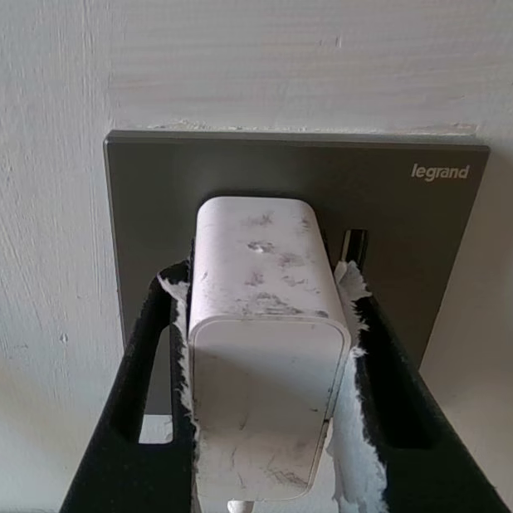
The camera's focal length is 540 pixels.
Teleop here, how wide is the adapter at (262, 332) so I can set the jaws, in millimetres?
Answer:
30mm
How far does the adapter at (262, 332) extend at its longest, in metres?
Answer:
0.072m
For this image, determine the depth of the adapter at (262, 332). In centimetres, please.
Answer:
9.9cm
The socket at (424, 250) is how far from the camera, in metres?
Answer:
0.146m
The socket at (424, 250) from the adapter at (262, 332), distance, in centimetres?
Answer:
7.0cm
